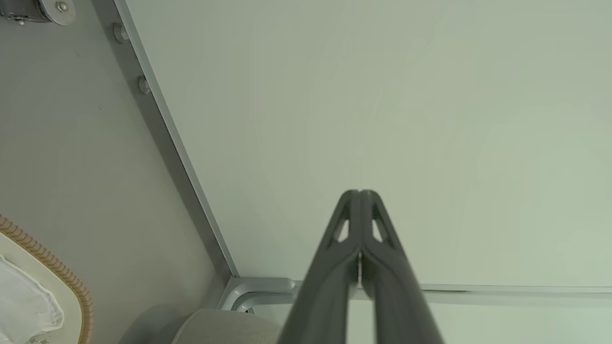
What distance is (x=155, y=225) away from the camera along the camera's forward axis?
76.2 centimetres

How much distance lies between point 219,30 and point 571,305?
1.027 m

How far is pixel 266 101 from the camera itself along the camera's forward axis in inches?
24.72

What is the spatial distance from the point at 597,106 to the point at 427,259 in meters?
0.485

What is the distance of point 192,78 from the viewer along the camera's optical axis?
2.081 ft

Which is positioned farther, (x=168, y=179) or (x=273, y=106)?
(x=168, y=179)

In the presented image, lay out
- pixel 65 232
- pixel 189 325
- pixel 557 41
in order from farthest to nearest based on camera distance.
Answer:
pixel 189 325
pixel 65 232
pixel 557 41

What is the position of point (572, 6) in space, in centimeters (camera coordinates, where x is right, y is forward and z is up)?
(38.4, 41.5, 24.1)

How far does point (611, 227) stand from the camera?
1.943ft

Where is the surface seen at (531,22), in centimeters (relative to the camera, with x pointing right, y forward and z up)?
(33.7, 44.2, 22.6)

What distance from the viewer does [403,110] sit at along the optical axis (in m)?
0.572

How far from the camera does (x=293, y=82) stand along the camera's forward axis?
1.948ft

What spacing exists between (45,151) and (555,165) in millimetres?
864

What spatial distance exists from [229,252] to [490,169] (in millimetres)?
685

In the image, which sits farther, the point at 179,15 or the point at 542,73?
the point at 179,15

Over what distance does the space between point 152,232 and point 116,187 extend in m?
0.139

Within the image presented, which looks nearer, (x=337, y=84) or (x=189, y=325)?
(x=337, y=84)

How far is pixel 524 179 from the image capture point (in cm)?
58.4

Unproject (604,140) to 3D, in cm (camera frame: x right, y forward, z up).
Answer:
(53.0, 50.1, 5.9)

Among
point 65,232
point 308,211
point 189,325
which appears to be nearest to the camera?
point 65,232

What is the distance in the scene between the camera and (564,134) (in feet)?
1.687

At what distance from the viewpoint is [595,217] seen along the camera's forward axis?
1.935ft

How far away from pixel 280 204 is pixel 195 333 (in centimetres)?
30.9
